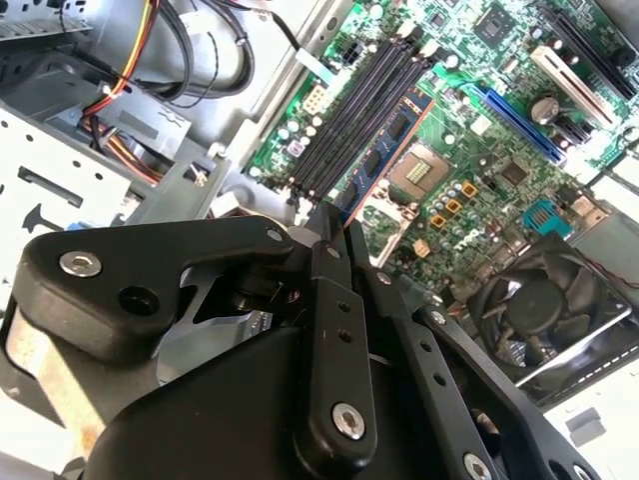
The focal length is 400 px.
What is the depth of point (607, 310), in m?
0.236
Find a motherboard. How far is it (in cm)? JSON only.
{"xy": [522, 89], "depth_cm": 29.5}
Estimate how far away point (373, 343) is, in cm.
10.1
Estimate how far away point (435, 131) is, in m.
0.312
